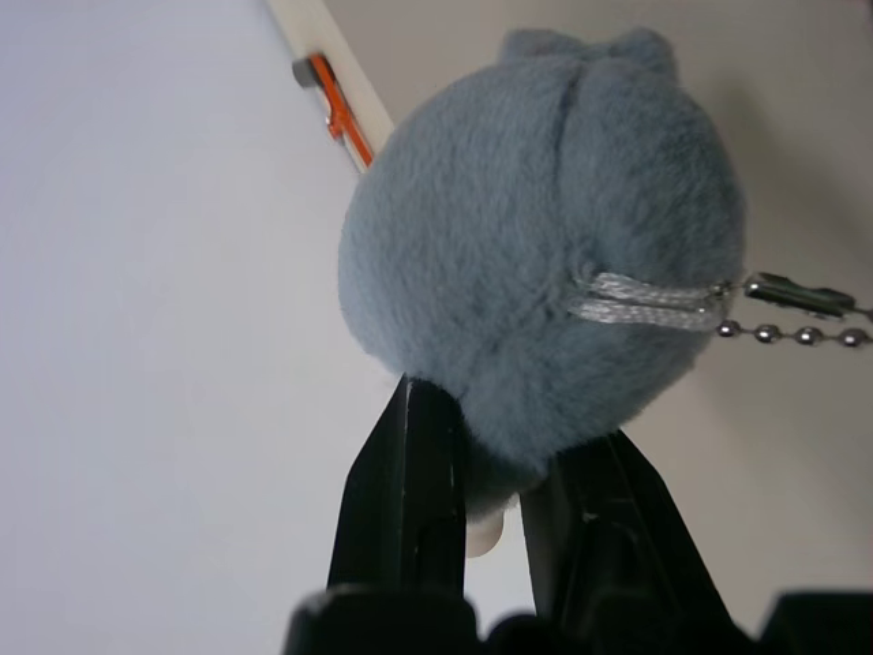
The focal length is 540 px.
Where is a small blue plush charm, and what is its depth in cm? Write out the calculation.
Location: (540, 249)
Edge pixels: (376, 356), (713, 131)
Size in pixels = sqrt((713 - 376)^2 + (356 - 131)^2) = 405 px
True size ≈ 5.4 cm
Distance from the camera = focal length * true size / size in pixels = 540 * 5.4 / 405 = 7.2 cm
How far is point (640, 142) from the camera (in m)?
0.064
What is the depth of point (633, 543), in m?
0.062
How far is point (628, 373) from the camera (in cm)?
6.5
